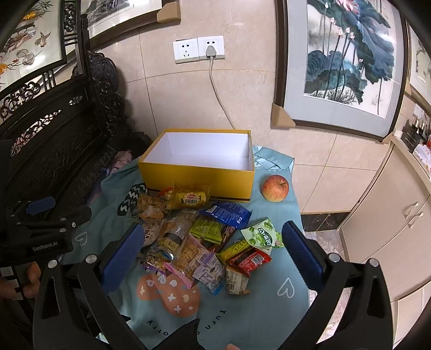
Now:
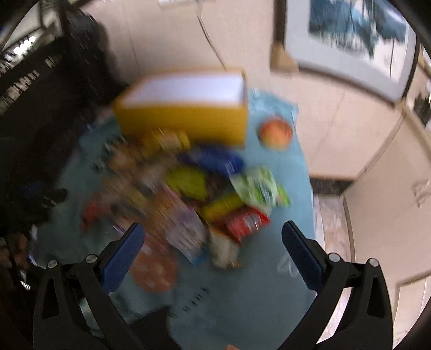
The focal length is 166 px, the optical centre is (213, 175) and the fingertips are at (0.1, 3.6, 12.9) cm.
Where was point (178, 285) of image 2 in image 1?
[201, 309]
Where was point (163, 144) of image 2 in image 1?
[185, 199]
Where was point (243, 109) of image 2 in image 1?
[250, 169]
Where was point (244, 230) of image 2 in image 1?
[251, 265]
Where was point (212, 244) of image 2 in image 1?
[228, 277]
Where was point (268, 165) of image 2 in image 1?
[269, 216]
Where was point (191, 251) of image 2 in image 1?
[212, 284]
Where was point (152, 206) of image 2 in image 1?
[180, 249]
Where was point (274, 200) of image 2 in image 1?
[273, 243]
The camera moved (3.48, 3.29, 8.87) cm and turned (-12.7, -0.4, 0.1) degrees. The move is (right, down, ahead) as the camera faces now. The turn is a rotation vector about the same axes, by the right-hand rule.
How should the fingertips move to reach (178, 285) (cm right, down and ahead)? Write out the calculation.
Same point in image 1: (201, 309)
Lens distortion: too large to triangulate
Estimated depth ≈ 22.5 cm
Right of the camera ≈ -5.8 cm
Down from the camera ≈ 18.1 cm
From the fingertips = (right, down, depth) - fingertips = (-5.8, 18.1, 22.5) - (0.1, 3.6, 12.9) = (-5.9, 14.5, 9.6) cm
Between the fingers? no
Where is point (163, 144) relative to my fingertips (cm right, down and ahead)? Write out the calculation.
Same point in image 1: (185, 199)
Lens distortion: too large to triangulate
Estimated depth ≈ 32.3 cm
Right of the camera ≈ -10.2 cm
Down from the camera ≈ -6.3 cm
From the fingertips = (right, down, depth) - fingertips = (-10.2, -6.3, 32.3) - (0.1, 3.6, 12.9) = (-10.3, -9.9, 19.4) cm
Between the fingers? no
